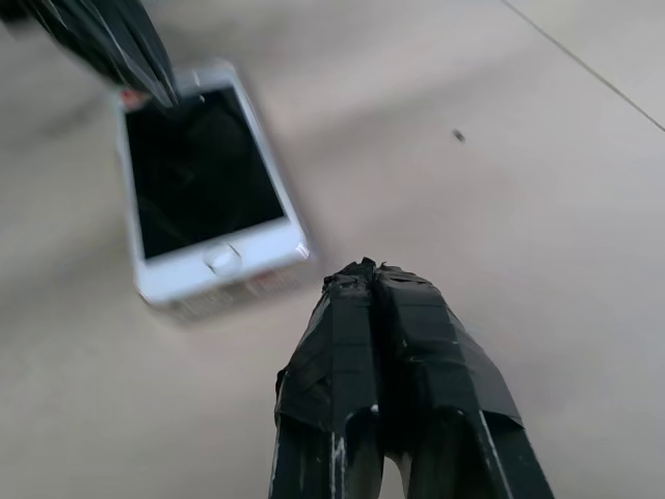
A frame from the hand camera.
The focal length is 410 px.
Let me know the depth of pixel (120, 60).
Approximately 14.6 centimetres
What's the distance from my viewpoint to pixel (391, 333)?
Approximately 6.8 centimetres
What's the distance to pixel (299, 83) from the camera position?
Approximately 19.6 centimetres
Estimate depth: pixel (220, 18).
Approximately 22.4 centimetres
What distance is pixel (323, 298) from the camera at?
Approximately 8.1 centimetres
